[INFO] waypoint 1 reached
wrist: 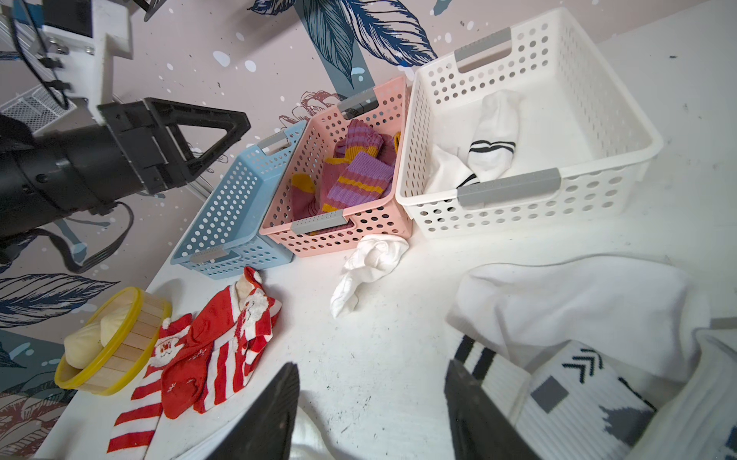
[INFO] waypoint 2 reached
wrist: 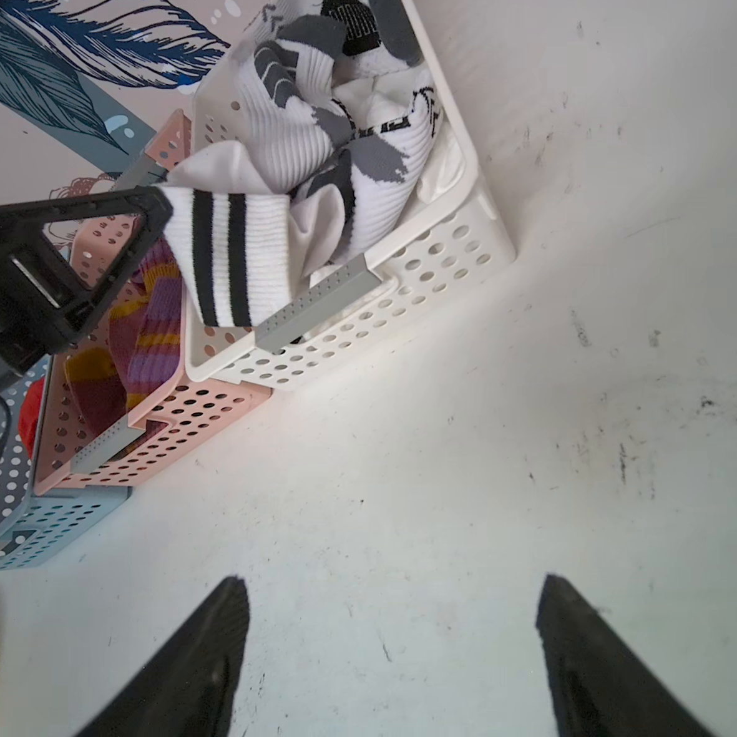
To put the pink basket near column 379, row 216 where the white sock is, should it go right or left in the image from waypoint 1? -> right
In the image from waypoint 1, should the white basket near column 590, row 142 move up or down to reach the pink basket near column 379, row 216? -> down
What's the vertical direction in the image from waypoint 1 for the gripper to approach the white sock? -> up
